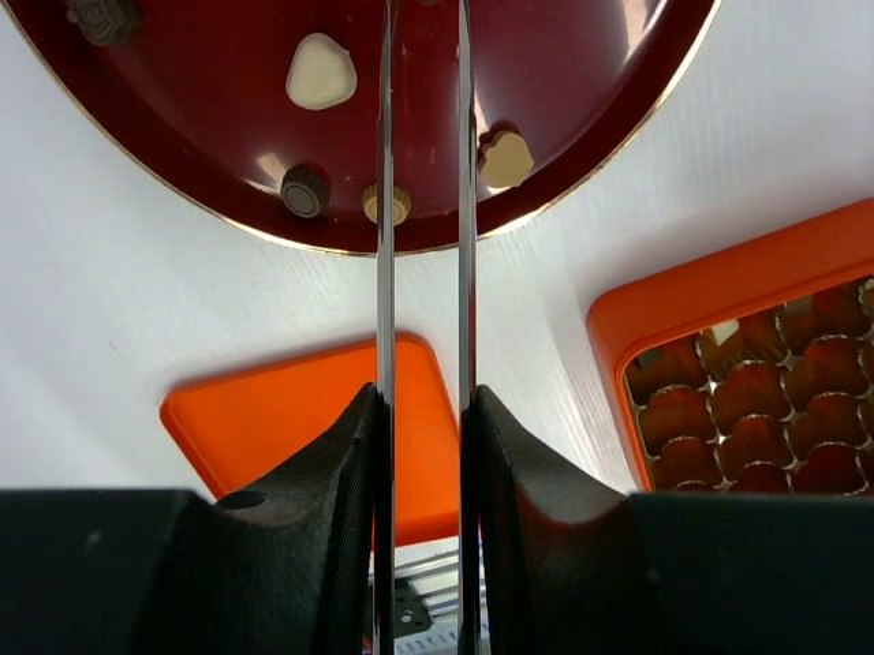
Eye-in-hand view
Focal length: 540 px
Were the red plate at <189, 96> exchanged with an item placed at the very middle of the picture, in which direction, right or left, would the item be carried? left
In a selfie-style mirrored version of this photo, is the orange tray at <238, 423> on the left side? no
Would the red plate at <189, 96> be cut away before the middle if you cropped the photo bit by bit from its right side? no
